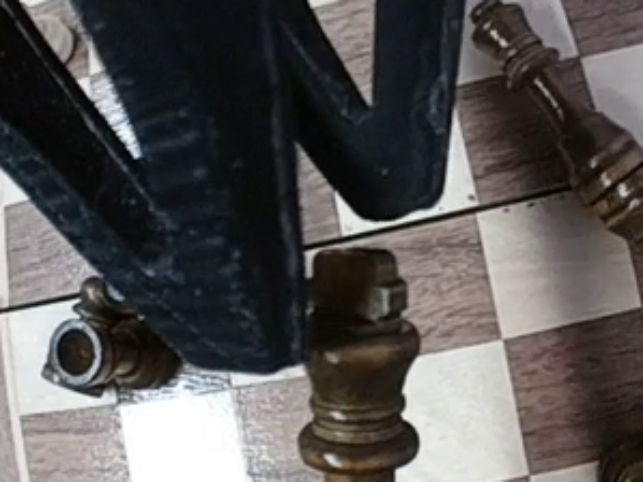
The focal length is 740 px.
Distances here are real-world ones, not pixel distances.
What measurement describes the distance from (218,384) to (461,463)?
5.7cm

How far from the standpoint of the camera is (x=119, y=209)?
77 millimetres

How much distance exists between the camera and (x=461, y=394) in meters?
0.153

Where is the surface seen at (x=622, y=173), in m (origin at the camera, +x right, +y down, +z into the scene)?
(0.058, -0.013, 0.134)

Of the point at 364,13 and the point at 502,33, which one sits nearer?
the point at 502,33

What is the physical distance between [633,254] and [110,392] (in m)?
0.125

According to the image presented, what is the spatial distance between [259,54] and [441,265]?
0.349ft

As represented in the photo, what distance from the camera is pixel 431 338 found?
0.156 meters

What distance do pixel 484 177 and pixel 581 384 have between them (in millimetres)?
49

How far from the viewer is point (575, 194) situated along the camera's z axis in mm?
152

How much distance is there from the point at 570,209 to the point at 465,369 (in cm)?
4.1

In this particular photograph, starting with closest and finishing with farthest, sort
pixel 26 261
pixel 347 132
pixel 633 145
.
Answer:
1. pixel 347 132
2. pixel 633 145
3. pixel 26 261

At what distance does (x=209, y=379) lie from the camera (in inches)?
6.60

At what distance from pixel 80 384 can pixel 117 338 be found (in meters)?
0.016

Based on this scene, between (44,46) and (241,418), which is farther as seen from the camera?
(241,418)

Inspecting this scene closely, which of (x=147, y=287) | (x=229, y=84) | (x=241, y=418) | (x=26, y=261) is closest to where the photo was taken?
(x=229, y=84)

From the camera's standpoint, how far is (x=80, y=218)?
7.7cm

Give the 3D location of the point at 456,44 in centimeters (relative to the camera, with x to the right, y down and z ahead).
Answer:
(1.7, -2.5, 9.1)

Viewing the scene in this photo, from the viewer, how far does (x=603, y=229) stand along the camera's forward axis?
0.149m

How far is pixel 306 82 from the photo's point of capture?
0.102m

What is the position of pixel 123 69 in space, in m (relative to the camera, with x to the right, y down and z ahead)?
(-0.016, -0.013, 0.056)

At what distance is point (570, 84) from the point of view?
0.511 ft
